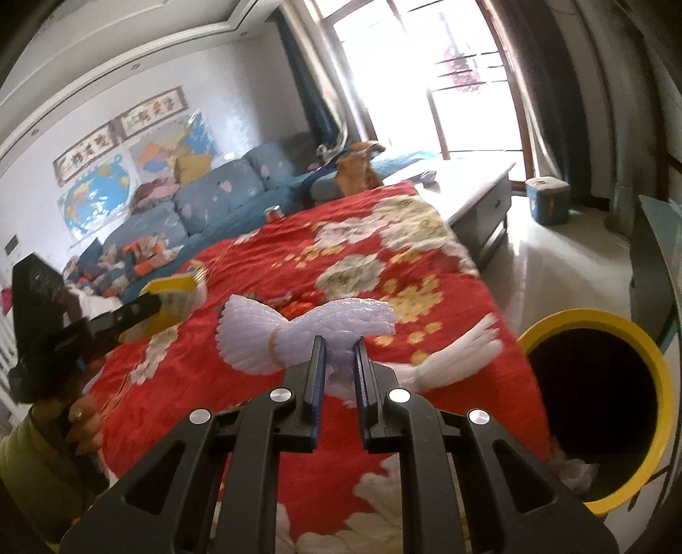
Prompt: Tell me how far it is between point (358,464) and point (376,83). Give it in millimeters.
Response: 2912mm

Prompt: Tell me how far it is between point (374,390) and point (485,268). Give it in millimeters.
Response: 1292mm

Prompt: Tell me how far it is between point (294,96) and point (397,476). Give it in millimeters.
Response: 3660mm

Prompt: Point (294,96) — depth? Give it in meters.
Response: 2.737m

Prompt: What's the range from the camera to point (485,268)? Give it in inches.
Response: 45.5in

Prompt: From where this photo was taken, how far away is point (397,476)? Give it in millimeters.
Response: 143mm

